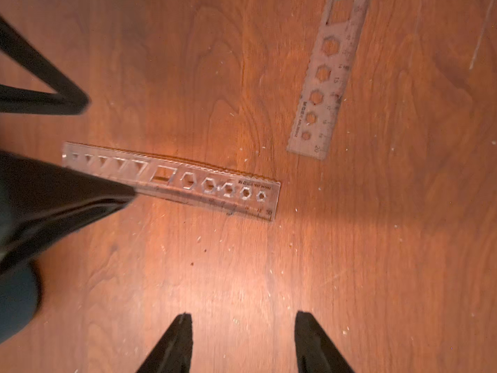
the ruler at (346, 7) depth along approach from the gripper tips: 0.151 meters.
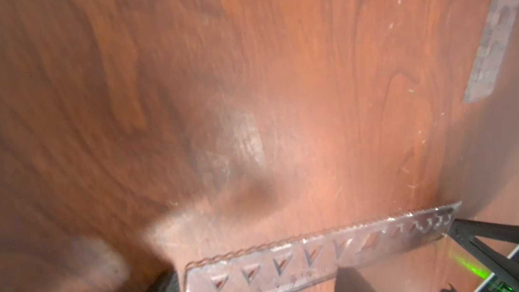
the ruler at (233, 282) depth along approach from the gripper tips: 0.012 meters.
